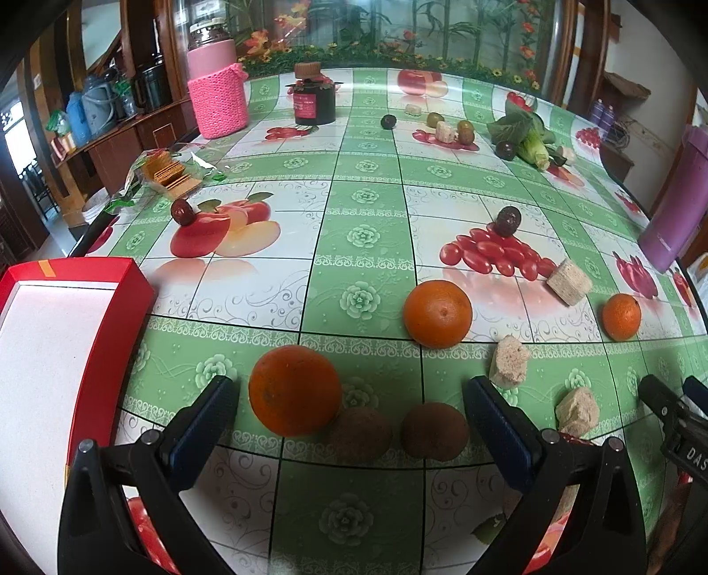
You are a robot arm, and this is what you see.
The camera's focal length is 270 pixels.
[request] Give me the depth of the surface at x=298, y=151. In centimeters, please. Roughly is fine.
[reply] Its depth is about 25cm.
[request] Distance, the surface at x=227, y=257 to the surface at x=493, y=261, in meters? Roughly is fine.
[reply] 0.17m or so.
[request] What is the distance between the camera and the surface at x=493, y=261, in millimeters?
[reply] Looks like 157mm.
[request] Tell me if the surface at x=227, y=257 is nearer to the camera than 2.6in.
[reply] No
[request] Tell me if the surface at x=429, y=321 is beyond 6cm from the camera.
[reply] Yes
